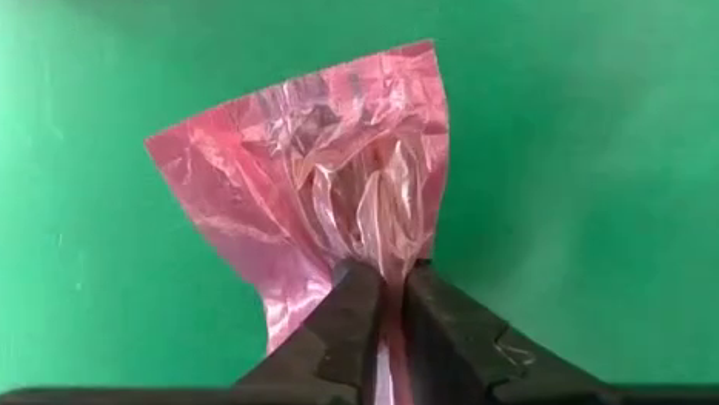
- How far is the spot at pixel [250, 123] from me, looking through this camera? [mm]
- About 116 mm.
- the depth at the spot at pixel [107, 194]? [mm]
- About 152 mm.
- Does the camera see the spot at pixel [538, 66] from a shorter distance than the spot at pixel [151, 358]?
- Yes.
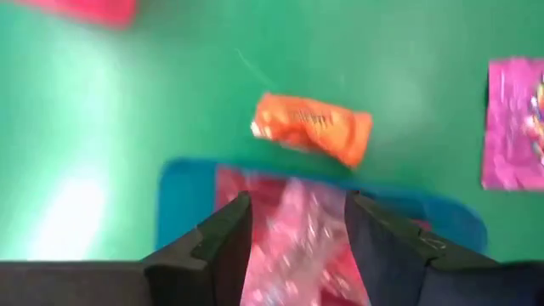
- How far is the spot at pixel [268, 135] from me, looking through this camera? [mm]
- About 206 mm.
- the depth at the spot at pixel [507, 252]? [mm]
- About 183 mm.
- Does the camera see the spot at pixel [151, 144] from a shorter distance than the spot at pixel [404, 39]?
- No.
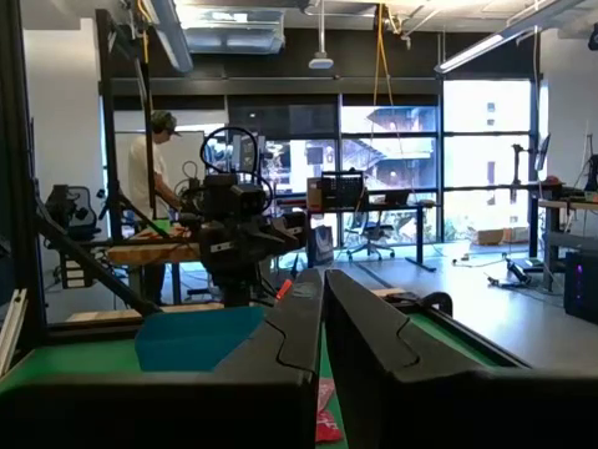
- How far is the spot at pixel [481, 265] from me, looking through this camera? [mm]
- About 4372 mm.
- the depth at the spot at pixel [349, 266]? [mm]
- About 4471 mm.
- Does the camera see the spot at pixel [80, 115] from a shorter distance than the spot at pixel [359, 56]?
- Yes.
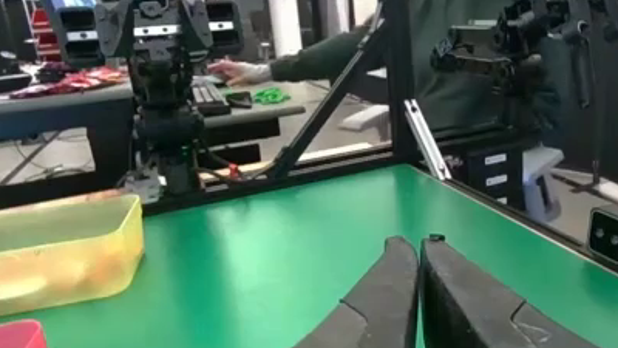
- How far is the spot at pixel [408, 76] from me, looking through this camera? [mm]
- About 799 mm.
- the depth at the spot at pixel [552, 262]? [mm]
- About 463 mm.
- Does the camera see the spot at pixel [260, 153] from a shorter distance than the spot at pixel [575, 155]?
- Yes.
